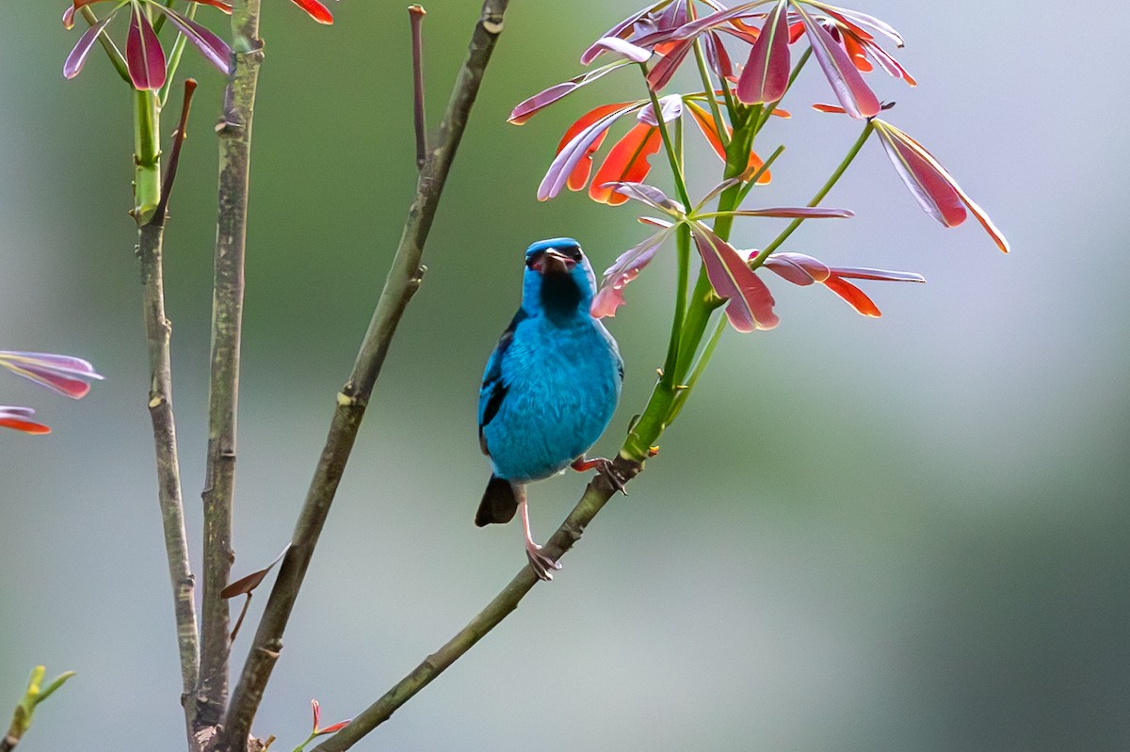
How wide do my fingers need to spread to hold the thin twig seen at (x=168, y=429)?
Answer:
7 mm
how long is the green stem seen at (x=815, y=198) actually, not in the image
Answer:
60 mm
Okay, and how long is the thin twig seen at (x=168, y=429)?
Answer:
244 mm
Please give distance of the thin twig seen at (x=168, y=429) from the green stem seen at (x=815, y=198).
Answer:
258 mm
